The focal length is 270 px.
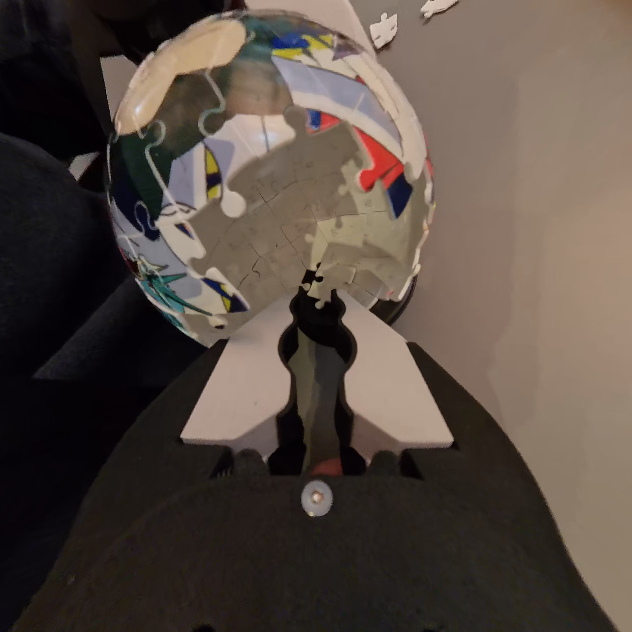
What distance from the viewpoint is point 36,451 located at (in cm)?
11.4

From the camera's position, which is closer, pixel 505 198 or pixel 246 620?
pixel 246 620

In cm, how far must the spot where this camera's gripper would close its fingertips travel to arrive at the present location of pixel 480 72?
18.4

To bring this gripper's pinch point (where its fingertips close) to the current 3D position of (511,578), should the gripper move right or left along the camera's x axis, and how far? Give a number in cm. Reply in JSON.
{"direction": "right", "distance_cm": 3.0}

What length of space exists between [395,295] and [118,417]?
0.160m

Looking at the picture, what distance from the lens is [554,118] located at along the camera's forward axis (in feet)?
0.464

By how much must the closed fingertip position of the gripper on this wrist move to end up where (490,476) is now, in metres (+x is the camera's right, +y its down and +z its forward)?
(0.037, 0.049, -0.096)

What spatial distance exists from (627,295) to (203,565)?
0.530 feet

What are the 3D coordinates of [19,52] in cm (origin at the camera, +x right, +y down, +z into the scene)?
(-23.8, -21.2, 21.3)

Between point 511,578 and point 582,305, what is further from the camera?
point 582,305

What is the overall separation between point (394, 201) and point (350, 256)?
0.069ft

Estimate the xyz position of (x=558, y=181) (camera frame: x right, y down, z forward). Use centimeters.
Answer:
(12.0, -6.6, 13.1)

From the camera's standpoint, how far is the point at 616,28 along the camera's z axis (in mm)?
139

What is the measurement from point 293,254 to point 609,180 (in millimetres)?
152

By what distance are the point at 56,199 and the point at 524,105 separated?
0.929 feet

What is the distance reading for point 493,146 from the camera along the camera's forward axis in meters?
0.154

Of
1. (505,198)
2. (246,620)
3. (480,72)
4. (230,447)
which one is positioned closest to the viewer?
(246,620)

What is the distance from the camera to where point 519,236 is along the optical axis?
13.2 centimetres

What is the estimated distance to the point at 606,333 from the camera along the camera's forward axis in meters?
0.105

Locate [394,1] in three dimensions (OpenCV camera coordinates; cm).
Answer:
(7.5, -30.1, 25.4)

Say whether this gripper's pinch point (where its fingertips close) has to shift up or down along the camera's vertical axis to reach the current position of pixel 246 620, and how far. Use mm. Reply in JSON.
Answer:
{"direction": "down", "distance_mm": 57}

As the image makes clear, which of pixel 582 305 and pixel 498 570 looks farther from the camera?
pixel 582 305

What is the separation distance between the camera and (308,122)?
62 millimetres

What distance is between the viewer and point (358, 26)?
0.115 m

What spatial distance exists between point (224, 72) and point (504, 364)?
0.143 m

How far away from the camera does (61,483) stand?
118 mm

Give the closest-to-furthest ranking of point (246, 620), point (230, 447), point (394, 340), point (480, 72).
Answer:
point (246, 620)
point (230, 447)
point (394, 340)
point (480, 72)
